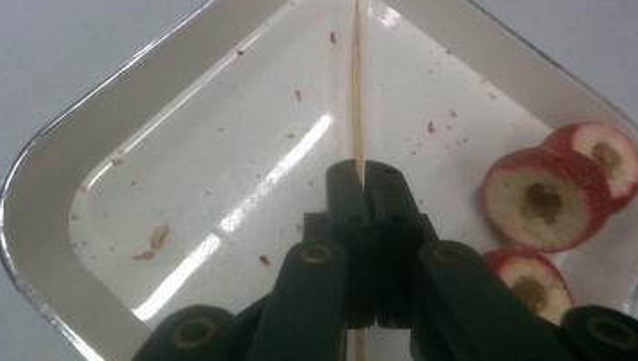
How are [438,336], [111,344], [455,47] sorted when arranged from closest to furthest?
[438,336] → [111,344] → [455,47]

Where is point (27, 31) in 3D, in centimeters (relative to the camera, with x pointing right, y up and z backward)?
(-9.7, 5.0, -12.7)

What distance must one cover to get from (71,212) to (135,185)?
0.059 ft

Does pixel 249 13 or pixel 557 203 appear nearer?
pixel 557 203

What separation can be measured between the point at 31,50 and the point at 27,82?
0.012 meters

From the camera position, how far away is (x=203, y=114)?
0.403 ft

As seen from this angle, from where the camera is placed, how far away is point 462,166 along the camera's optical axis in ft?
0.424

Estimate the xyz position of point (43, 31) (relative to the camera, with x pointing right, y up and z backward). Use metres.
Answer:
(-0.092, 0.050, -0.127)

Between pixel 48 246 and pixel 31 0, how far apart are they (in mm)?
88

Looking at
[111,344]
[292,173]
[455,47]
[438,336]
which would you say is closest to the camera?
[438,336]

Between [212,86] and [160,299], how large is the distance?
67 millimetres

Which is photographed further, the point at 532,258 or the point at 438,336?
the point at 532,258

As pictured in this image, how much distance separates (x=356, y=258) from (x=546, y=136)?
0.102m

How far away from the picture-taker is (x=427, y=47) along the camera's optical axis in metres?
0.142

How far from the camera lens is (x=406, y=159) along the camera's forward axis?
127mm

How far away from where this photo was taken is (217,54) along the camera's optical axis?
127 millimetres

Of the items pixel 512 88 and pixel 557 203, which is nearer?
pixel 557 203

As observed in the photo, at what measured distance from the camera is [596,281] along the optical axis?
118 mm

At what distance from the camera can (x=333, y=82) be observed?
0.132 m

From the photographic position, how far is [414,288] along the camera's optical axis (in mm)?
72

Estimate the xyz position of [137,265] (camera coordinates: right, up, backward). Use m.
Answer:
(-0.050, -0.024, -0.108)

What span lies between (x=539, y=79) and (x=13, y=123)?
0.171 m

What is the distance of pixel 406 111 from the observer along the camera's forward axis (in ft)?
0.434
